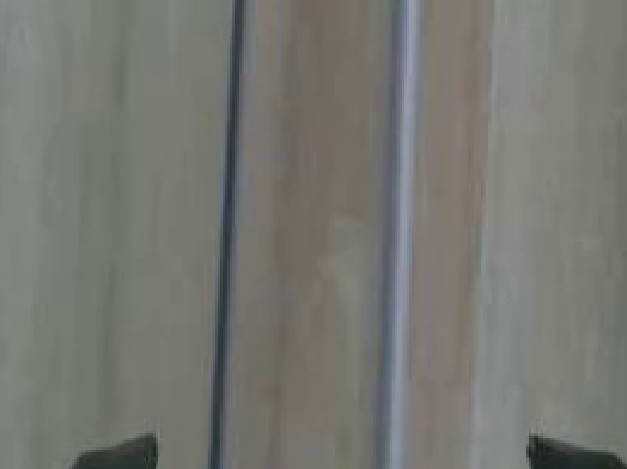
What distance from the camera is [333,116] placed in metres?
1.03

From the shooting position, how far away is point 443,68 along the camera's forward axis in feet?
3.91

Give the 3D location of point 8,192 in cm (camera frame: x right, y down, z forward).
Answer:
(-27.6, -2.9, 69.9)

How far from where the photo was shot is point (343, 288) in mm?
1062

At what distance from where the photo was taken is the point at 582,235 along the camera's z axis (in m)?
1.14

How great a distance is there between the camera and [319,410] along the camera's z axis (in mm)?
1039

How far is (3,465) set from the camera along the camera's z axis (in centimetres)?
70.7

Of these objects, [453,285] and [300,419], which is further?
[453,285]

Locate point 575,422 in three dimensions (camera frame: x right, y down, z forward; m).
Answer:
(0.381, 0.203, 1.138)

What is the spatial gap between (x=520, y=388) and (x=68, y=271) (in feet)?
2.38

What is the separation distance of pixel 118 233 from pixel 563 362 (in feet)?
2.25

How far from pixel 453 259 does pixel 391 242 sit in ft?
2.76

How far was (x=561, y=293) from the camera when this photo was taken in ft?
3.82

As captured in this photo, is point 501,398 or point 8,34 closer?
point 8,34

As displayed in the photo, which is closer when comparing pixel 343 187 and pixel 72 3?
pixel 72 3

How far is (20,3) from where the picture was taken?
690mm

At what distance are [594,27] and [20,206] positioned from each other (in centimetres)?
84.1
